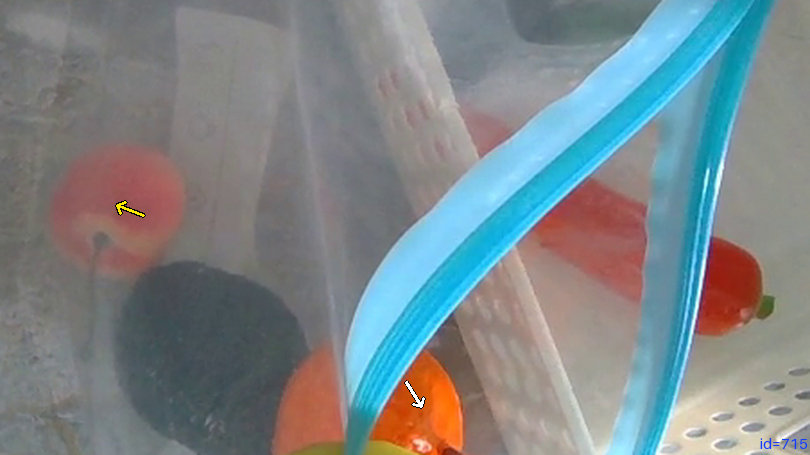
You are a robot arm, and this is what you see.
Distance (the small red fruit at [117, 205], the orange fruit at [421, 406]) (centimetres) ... 13.2
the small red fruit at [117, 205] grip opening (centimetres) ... 4.5
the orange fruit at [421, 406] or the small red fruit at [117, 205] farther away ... small red fruit
